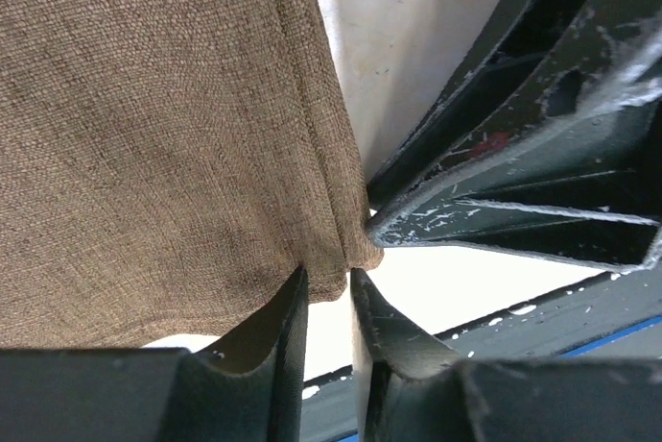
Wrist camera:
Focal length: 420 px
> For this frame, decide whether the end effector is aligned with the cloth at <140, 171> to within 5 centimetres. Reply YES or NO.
NO.
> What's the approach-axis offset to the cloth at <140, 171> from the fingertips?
0.4 inches.
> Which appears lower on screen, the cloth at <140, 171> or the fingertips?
The fingertips.
